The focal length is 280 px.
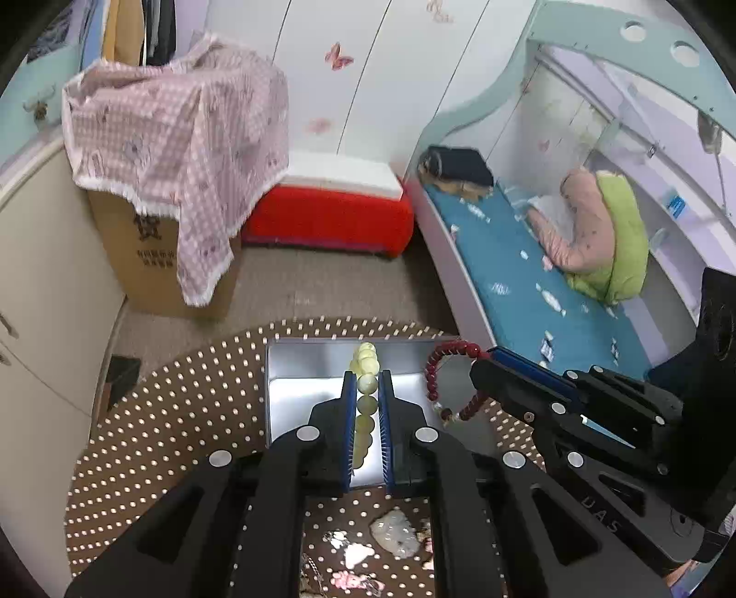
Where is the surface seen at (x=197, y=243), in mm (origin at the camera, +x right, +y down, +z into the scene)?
(-398, -151, 560)

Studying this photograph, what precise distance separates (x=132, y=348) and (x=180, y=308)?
27.0cm

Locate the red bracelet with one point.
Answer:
(431,365)

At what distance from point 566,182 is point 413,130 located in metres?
0.838

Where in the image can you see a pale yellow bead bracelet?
[364, 363]

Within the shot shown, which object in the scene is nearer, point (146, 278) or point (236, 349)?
point (236, 349)

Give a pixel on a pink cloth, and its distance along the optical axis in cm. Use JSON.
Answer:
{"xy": [175, 137], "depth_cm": 41.7}

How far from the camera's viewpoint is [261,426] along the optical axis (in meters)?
0.195

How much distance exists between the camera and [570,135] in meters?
1.166

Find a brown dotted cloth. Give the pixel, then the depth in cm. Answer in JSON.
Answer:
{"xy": [184, 404], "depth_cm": 18.4}

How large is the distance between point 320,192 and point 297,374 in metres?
1.018

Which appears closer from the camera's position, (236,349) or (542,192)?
(236,349)

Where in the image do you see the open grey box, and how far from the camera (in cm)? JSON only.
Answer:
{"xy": [294, 391], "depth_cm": 21.6}

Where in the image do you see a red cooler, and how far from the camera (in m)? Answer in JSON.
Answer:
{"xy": [327, 221], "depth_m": 1.179}

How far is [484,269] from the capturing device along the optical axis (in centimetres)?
91.5

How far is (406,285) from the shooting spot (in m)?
1.386

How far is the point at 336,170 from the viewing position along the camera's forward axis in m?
1.141

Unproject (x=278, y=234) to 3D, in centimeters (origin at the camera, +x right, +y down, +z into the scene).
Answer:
(-40.6, -33.0, 119.5)

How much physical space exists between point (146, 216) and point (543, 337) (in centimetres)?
126.3

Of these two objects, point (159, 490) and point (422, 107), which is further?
point (422, 107)

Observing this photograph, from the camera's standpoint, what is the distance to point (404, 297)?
1336 mm

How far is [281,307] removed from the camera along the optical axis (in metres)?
1.124

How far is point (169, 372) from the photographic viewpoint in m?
0.193
